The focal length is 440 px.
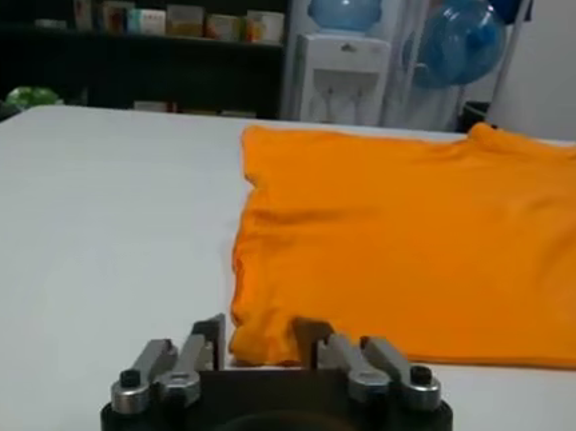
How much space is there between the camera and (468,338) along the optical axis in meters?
0.245

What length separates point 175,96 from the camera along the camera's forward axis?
1.919 meters

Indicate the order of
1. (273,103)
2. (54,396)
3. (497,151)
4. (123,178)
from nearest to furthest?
(54,396) → (123,178) → (497,151) → (273,103)

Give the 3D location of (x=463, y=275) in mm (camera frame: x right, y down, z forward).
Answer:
(116, 40, 307)

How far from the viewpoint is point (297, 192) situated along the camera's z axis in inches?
16.09

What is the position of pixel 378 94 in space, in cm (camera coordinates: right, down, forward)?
(32.3, -44.0, 164.8)

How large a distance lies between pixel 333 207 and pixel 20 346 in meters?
0.261

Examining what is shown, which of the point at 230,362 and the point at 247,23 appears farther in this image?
the point at 247,23

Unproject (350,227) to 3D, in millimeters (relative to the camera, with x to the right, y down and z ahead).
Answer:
(48, 10, 354)

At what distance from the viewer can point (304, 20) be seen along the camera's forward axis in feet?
5.807

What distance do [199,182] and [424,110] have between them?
182.9 centimetres

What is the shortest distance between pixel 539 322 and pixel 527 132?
215.2 cm

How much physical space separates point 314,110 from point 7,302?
1511 millimetres

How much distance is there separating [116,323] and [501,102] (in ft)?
7.221

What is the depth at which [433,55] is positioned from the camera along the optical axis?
1.632 metres

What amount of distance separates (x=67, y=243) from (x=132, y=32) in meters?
1.661

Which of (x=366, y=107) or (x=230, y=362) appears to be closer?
(x=230, y=362)

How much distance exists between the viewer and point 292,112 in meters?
1.779

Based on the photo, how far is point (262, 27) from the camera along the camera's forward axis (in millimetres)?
1620

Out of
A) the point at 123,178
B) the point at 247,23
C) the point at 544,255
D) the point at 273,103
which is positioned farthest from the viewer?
the point at 273,103

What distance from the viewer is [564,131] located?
2.160 m

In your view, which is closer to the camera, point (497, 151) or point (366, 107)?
point (497, 151)

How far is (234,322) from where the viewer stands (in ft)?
0.769
